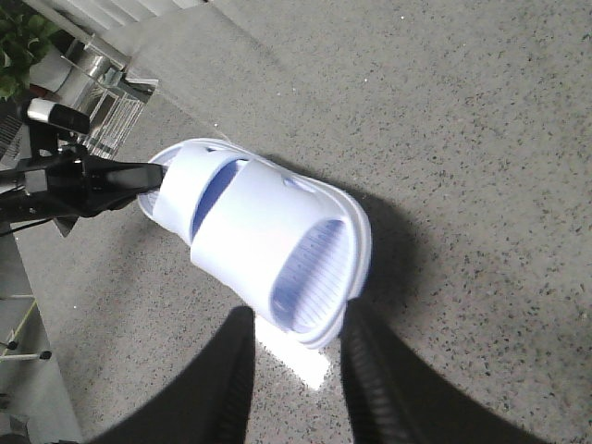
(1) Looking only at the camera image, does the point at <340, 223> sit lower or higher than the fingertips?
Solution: higher
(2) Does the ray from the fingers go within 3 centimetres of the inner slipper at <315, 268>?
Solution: no
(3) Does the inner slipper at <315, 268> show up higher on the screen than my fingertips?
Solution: yes
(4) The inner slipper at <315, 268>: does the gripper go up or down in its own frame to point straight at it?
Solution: down
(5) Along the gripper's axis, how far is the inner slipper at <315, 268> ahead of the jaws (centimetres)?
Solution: approximately 16.2 centimetres
